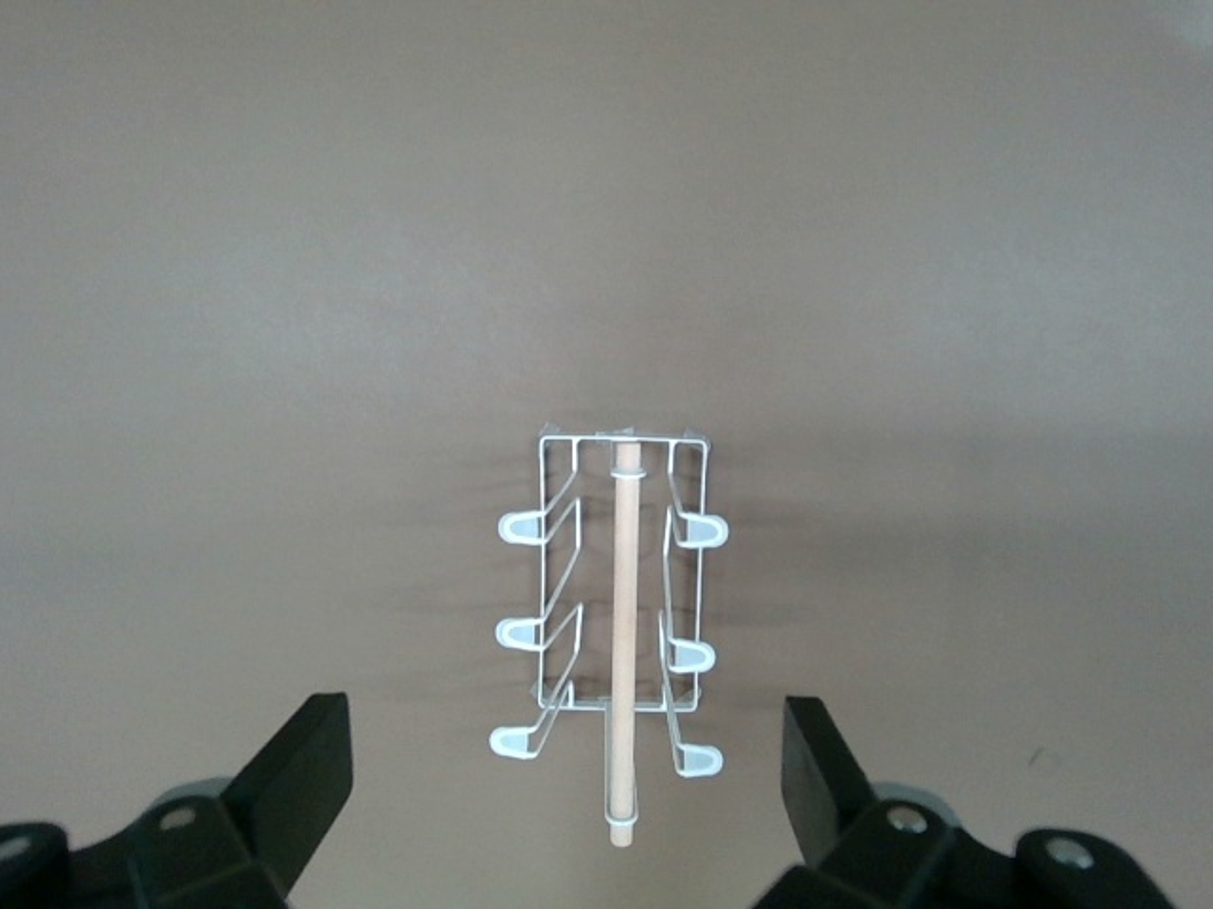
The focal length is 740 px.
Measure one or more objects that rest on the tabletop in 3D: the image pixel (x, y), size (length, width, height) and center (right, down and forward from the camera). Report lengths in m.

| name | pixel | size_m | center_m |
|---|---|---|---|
| white wire rack | [554, 529] | [0.248, 0.143, 0.176] | [0.006, 0.101, 0.514] |

